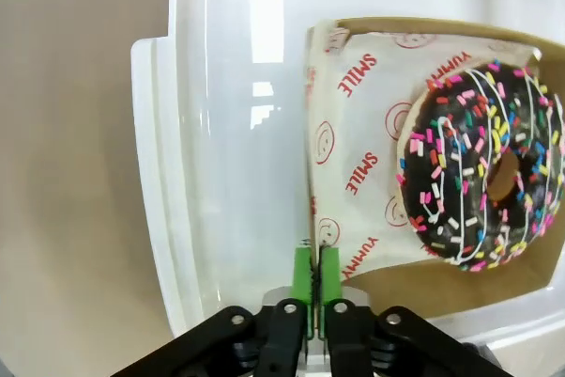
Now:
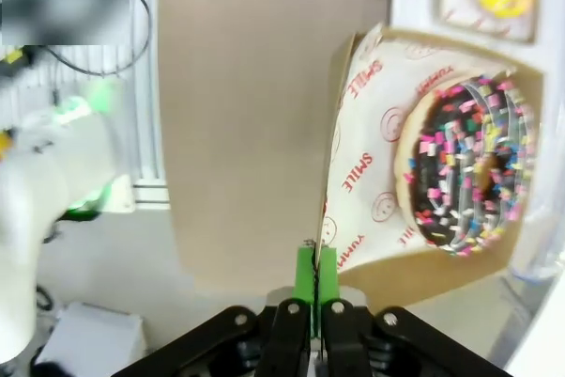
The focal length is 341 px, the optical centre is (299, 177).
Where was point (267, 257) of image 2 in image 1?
[86, 374]
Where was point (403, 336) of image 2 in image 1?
on the gripper
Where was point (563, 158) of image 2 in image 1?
out of view
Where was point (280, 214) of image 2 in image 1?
[73, 320]
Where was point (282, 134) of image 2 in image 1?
[31, 181]
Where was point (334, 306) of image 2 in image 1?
on the gripper
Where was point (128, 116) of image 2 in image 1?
out of view
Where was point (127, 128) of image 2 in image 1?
out of view
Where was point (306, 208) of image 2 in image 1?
[106, 316]
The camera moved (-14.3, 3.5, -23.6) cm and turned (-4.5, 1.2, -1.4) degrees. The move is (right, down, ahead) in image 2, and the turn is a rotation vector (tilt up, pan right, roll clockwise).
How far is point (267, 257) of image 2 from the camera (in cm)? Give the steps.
Same point in image 1: (86, 374)
Lens distortion: too large to triangulate
Estimated depth ~ 45.5 cm
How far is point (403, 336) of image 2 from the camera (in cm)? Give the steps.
Same point in image 1: it moves with the camera, so can't triangulate
Estimated depth ~ 9.7 cm
